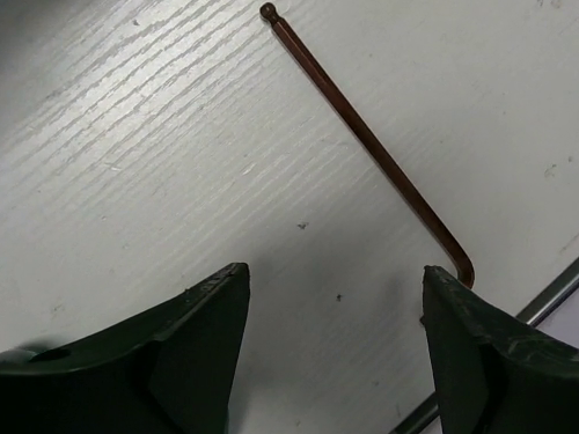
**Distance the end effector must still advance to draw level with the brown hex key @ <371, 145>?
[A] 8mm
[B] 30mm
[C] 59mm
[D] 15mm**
C

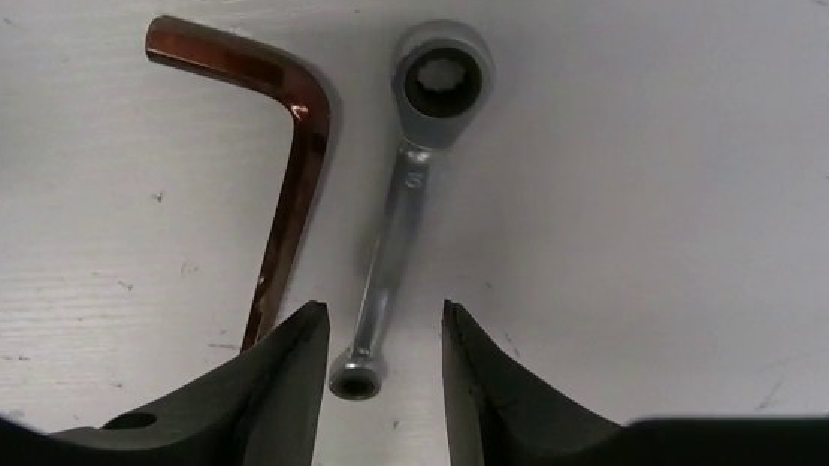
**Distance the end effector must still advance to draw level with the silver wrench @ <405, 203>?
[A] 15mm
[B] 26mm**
B

